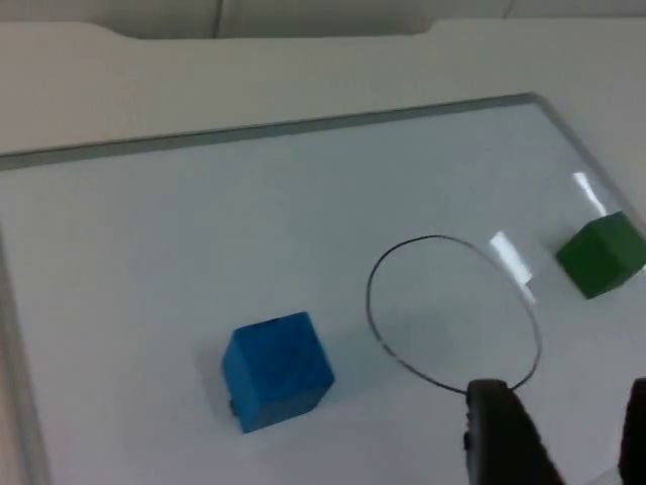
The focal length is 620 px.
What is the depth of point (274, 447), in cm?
38.7
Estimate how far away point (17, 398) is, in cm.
35.9
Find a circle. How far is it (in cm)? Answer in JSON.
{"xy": [452, 311], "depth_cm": 49.3}
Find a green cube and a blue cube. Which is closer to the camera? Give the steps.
Green cube: pixel (602, 254), depth: about 52.6 cm
Blue cube: pixel (278, 369), depth: about 35.9 cm
Compare the depths: 35.9 < 52.6
Closer to the camera: blue cube
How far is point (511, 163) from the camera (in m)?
0.630
